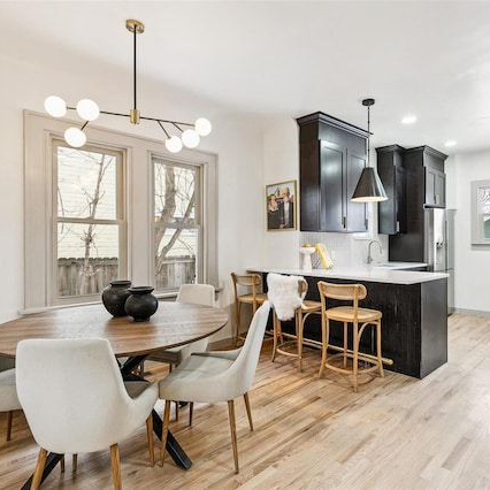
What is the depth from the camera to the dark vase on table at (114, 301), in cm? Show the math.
Edges: (116, 280), (116, 317)
Actual size parallel to the image plane ~ 24.8 cm
Apparent size = 317 - 280 = 37 px
Focal length ~ 340 px
Distance = focal length * actual size / apparent size = 340 * 24.8 / 37 = 227.9 cm
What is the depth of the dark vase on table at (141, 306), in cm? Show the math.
Edges: (141, 286), (141, 321)
Actual size parallel to the image plane ~ 22.2 cm
Apparent size = 321 - 286 = 35 px
Distance = focal length * actual size / apparent size = 340 * 22.2 / 35 = 215.7 cm
